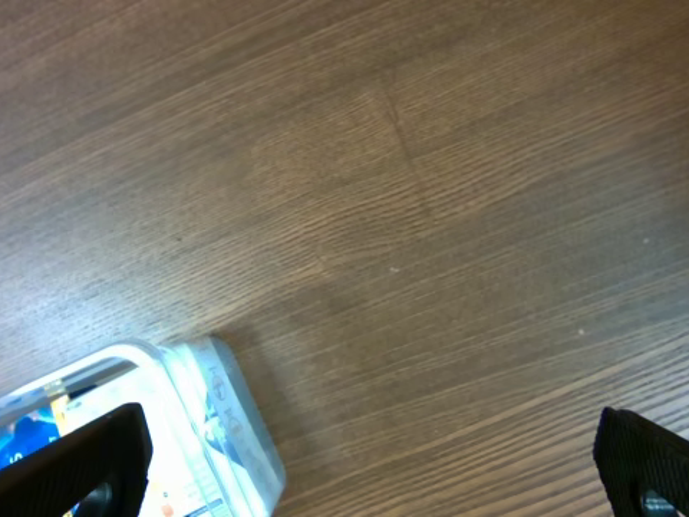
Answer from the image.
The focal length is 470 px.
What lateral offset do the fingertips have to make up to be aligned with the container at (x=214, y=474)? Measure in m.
left by 0.092
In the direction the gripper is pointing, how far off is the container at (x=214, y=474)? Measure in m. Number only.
0.105
